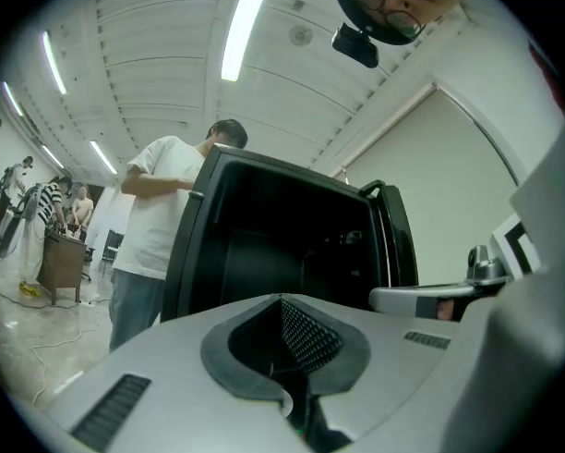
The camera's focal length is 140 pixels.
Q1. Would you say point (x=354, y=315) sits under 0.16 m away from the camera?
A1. yep

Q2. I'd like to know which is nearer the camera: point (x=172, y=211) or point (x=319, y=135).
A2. point (x=172, y=211)

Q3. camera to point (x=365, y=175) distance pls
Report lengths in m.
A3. 1.69 m

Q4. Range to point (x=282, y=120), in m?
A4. 1.69 m

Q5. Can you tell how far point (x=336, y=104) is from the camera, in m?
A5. 1.41 m

